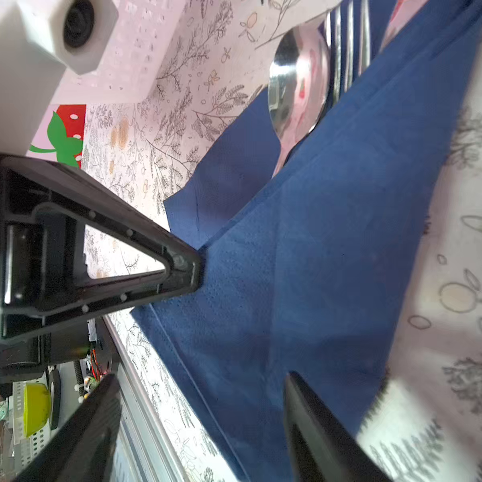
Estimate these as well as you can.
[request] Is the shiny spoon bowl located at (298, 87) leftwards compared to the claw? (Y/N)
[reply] N
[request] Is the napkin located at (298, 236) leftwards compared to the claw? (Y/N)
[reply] N
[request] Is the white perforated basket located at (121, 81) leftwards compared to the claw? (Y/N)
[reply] Y
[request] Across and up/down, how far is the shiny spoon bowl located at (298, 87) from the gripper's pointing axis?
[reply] 4.6 cm to the right and 8.8 cm up
